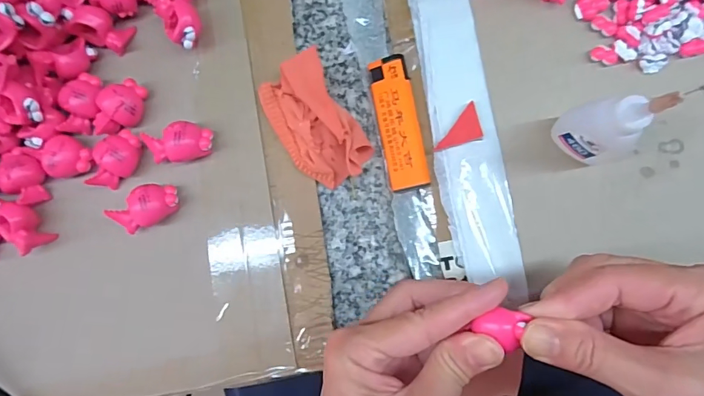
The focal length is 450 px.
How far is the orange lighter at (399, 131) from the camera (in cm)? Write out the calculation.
Endpoints: (385, 57), (411, 188)
Real size ≈ 8.0 cm
Size in the image = sqrt((411 - 385)^2 + (188 - 57)^2) = 134 px
Depth = focal length * real size / size in the image = 450 * 8.0 / 134 = 26.9 cm
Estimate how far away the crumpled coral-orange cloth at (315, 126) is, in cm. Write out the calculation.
Endpoints: (284, 61), (350, 176)
Real size ≈ 7.8 cm
Size in the image = sqrt((350 - 284)^2 + (176 - 61)^2) = 133 px
Depth = focal length * real size / size in the image = 450 * 7.8 / 133 = 26.4 cm
